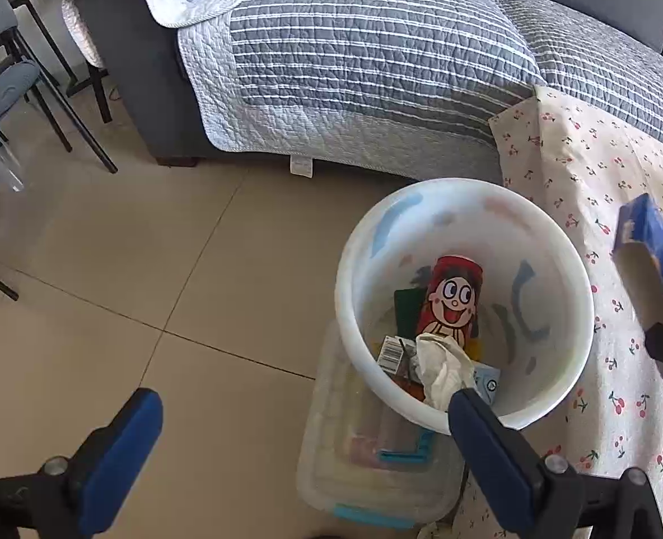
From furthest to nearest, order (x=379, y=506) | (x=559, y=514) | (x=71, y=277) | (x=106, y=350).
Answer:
(x=71, y=277) > (x=106, y=350) > (x=379, y=506) > (x=559, y=514)

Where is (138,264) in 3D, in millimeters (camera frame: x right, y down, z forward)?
(-390, -15, 624)

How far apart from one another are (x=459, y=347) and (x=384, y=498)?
0.593 feet

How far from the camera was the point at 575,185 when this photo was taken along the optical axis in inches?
10.14

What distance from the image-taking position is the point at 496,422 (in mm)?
80

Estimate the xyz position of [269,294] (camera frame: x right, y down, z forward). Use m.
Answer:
(-0.104, 0.041, 0.571)

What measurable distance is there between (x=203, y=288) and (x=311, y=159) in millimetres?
305

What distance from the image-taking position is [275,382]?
492mm

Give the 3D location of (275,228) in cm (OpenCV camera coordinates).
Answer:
(-10.5, -7.9, 64.4)

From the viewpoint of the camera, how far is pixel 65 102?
0.607m

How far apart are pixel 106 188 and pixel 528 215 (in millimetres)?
939

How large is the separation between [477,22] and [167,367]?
704 millimetres

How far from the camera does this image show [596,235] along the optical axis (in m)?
0.228

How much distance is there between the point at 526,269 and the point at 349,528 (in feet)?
1.293

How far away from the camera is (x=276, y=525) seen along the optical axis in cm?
37.9

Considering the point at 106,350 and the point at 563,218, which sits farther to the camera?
the point at 106,350

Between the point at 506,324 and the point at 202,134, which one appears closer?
the point at 506,324

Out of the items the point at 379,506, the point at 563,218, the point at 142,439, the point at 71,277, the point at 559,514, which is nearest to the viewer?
the point at 559,514

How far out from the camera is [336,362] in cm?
38.4

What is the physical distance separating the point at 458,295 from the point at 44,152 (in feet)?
4.951

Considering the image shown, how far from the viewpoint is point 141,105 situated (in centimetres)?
59.1

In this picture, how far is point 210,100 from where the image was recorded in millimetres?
531

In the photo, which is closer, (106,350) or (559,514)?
(559,514)
